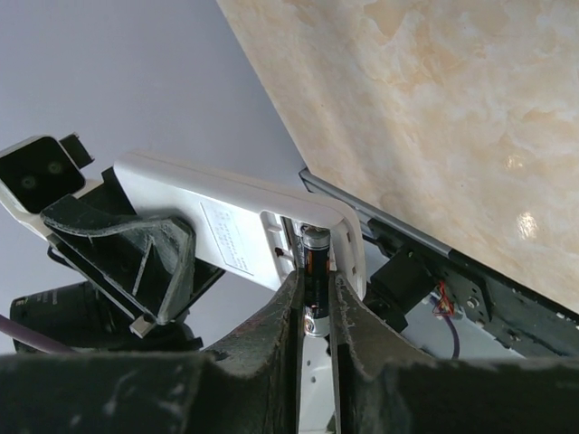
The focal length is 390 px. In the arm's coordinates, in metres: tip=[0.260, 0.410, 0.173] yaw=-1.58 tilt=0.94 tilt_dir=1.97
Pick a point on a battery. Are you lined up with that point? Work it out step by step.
Battery: at (314, 254)
Spot straight below the gripper: (576, 75)
Error right in the image ≈ -0.003 m
Error up in the image ≈ 0.014 m (measured parallel to the ground, though from here the point appears below the landing spot)
Image right, in the arm's axes = (cos(yaw), sin(yaw)) = (cos(-1.58), sin(-1.58)) = (-0.009, -1.000)
Image up, in the arm's axes = (-sin(yaw), cos(yaw)) = (1.000, -0.009)
Move = error right × image right + error up × image up = -0.003 × (-0.009, -1.000) + 0.014 × (1.000, -0.009) = (0.014, 0.003) m
New position = tip + move = (0.260, 0.410) + (0.014, 0.003) = (0.274, 0.413) m
Length of the move = √(0.014² + 0.003²) = 0.014 m
Lined up (within 0.02 m)? 0.014 < 0.02, so yes
